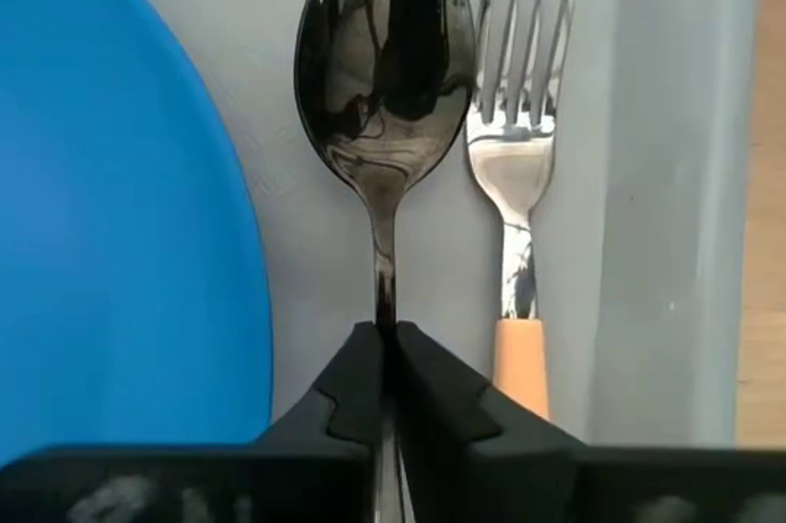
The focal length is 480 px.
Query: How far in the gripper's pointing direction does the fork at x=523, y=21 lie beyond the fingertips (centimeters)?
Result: 5.6 cm.
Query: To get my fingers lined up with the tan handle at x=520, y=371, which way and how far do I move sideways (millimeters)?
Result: Right 39 mm.
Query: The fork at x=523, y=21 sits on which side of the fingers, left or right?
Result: Right.
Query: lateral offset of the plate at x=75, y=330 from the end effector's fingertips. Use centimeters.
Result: Left 8.1 cm.
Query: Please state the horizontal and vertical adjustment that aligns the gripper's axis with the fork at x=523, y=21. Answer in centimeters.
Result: Right 4.2 cm / up 7.2 cm.
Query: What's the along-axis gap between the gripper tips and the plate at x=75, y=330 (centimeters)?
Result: 1.3 cm.
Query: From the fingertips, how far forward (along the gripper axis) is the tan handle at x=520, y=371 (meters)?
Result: 0.016 m.
